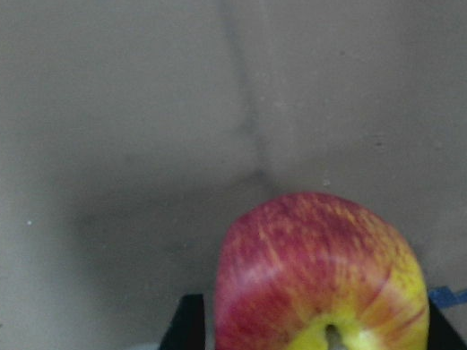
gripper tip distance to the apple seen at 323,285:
5.9 cm
